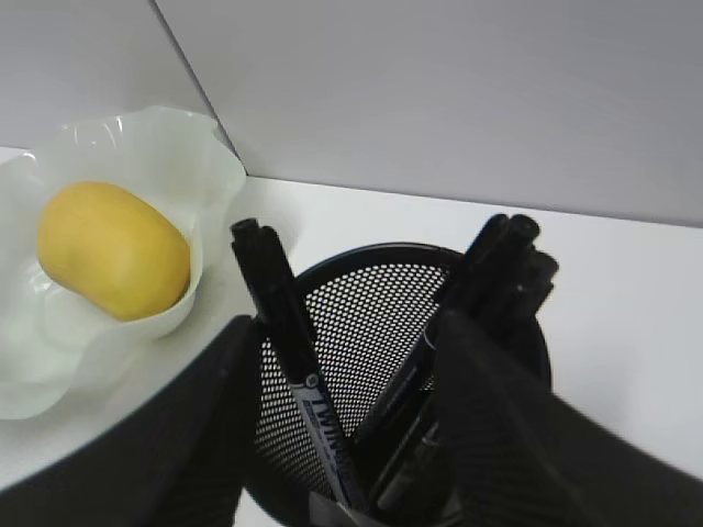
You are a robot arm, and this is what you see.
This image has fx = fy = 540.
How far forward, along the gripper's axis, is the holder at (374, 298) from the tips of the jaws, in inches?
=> ~1.7 in.
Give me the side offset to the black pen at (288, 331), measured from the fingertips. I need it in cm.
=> 1.3 cm to the left.
